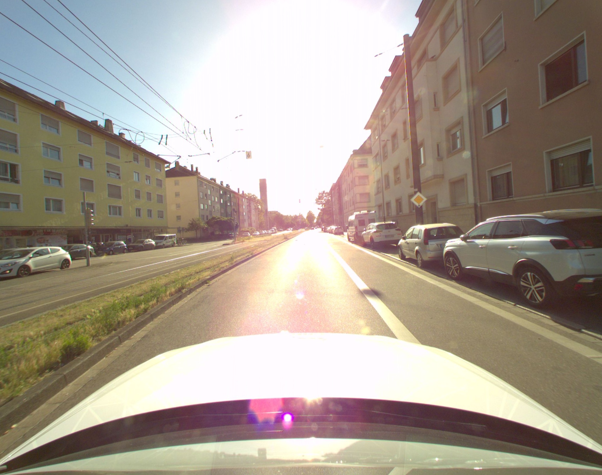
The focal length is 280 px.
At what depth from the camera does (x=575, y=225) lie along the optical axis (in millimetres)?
4637

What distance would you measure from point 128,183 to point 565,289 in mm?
47871

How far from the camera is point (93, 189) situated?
34561 mm

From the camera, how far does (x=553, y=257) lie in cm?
469

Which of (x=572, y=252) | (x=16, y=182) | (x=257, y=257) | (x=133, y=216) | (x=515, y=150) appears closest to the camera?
(x=572, y=252)

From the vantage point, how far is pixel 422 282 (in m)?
7.61

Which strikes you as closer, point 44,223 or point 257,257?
point 257,257

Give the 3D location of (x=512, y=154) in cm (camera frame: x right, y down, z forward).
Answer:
(865, -335, 1156)

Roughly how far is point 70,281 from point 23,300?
3490 mm

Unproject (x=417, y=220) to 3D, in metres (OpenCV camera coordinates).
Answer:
(9.15, -1.35, 22.48)

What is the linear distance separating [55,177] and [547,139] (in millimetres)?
39754

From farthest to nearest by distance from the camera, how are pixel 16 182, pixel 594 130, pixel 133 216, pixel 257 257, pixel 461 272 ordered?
pixel 133 216
pixel 16 182
pixel 257 257
pixel 594 130
pixel 461 272

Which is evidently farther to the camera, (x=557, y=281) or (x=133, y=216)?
(x=133, y=216)

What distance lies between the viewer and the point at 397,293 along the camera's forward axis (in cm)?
644

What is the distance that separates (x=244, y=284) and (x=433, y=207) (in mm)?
16871

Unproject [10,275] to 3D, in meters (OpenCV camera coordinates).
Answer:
(-13.85, 1.77, 13.45)

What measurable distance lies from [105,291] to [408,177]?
73.5 ft

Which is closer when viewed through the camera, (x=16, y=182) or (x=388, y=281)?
(x=388, y=281)

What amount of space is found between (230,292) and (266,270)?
3.56 m

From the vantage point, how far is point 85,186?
110 ft

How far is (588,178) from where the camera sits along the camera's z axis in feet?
29.0

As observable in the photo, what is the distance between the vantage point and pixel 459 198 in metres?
16.2

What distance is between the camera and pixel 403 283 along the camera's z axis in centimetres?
746
